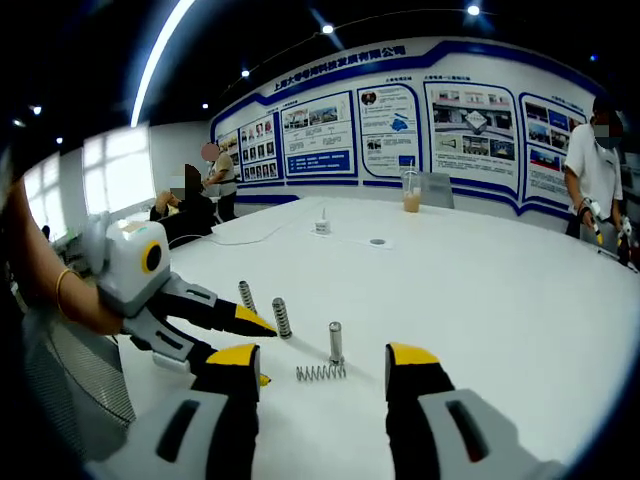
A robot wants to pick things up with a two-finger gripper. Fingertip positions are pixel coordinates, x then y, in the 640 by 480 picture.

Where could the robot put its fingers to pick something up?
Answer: [[273, 334], [290, 307]]

